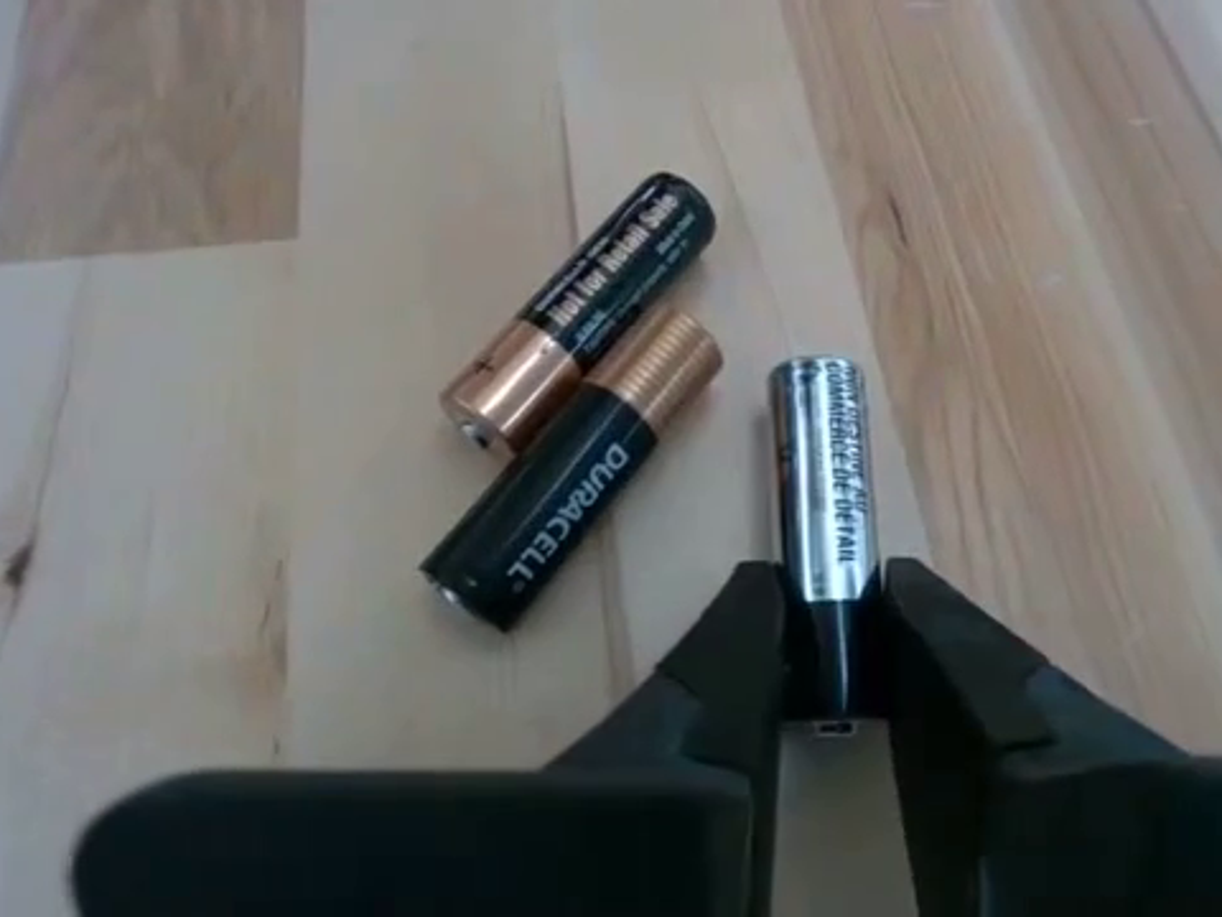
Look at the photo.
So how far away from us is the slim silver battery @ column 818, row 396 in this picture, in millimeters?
The camera is 107 mm from the slim silver battery @ column 818, row 396.
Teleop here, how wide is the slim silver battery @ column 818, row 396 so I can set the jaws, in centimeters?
It's about 1.2 cm across.
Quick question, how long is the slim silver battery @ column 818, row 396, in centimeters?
4.6 cm end to end.
